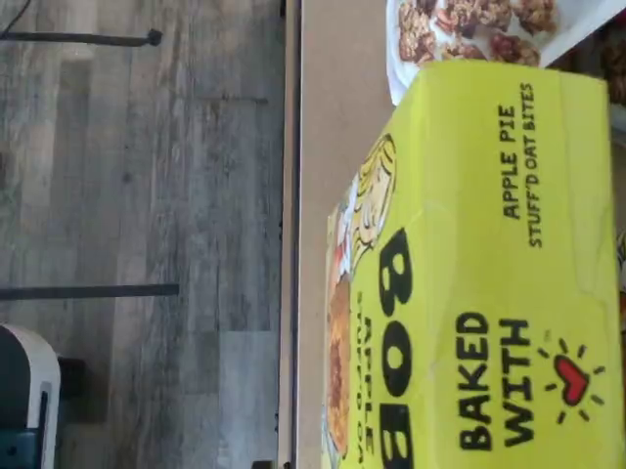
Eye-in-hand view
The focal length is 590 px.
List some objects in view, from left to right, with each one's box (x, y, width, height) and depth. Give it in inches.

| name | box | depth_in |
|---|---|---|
| black metal bar | [0, 283, 179, 18] | 38.8 |
| black metal bar | [0, 29, 162, 18] | 42.9 |
| yellow snack box | [322, 62, 304, 407] | 5.1 |
| granola snack bag | [386, 0, 240, 105] | 10.4 |

